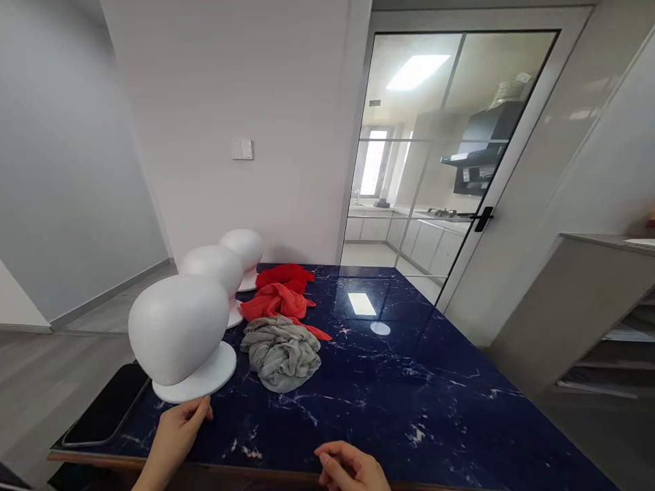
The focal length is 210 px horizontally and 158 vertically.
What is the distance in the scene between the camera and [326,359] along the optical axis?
1.606 feet

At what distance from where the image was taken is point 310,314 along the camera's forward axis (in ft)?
2.127

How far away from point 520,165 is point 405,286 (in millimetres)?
936

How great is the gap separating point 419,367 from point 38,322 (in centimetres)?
250.9

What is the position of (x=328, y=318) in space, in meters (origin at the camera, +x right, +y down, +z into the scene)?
(-0.001, 0.290, 0.643)

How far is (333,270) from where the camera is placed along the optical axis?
1.003m

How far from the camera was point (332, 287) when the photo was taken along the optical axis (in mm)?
830

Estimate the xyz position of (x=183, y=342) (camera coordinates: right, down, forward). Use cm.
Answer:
(-22.0, 20.0, 29.2)

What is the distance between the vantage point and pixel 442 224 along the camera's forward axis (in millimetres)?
2449

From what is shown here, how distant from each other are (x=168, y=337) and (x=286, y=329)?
26.6 cm

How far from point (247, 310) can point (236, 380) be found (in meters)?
0.213

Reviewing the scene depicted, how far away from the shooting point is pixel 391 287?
87.0 centimetres

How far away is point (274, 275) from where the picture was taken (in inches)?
32.17

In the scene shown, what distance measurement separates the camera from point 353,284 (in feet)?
2.829

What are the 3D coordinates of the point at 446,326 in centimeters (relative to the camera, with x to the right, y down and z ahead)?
(33.1, 30.7, 66.5)

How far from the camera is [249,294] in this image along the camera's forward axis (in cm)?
72.7
